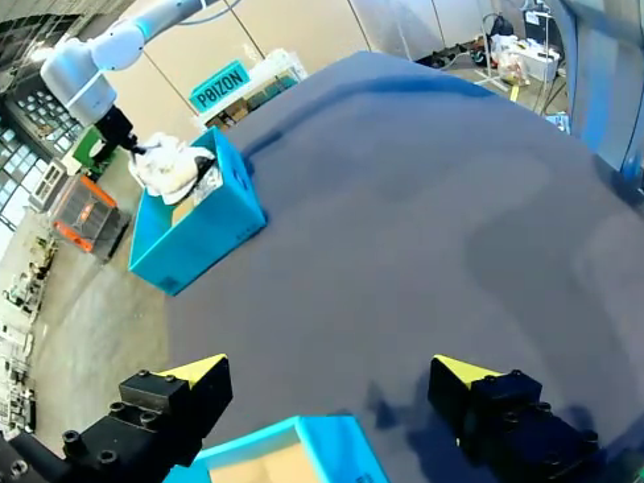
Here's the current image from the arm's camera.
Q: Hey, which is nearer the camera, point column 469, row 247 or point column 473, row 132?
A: point column 469, row 247
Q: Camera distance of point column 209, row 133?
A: 722 mm
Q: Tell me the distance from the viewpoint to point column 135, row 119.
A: 1956 mm
